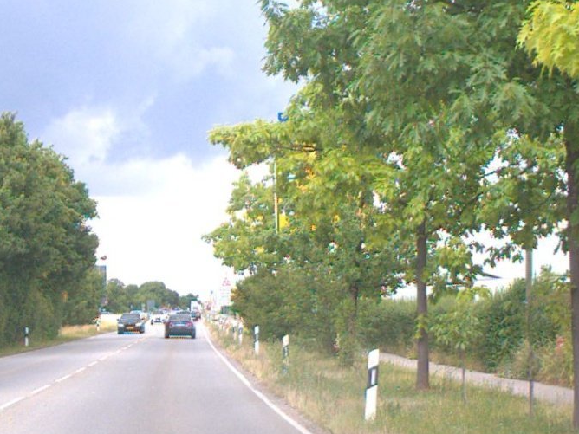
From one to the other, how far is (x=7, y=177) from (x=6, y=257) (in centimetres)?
353

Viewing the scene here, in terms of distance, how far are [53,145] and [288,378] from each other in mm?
44491

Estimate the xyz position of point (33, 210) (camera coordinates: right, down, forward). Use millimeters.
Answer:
(-10637, -293, 57658)

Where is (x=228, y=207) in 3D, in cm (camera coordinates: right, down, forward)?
(-252, -37, 5797)

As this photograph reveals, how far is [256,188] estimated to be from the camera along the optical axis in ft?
190

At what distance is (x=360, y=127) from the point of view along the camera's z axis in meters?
16.1

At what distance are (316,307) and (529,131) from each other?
1060 inches

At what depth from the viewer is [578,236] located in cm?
1435

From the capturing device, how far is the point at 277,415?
20.2m

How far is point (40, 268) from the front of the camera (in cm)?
6884

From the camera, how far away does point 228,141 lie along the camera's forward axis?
81.6ft

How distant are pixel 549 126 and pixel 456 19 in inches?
130

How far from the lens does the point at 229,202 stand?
189 ft

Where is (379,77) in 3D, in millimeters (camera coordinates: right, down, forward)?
(872, -1308, 14058)

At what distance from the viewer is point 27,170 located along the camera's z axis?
59314mm

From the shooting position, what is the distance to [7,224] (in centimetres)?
5353
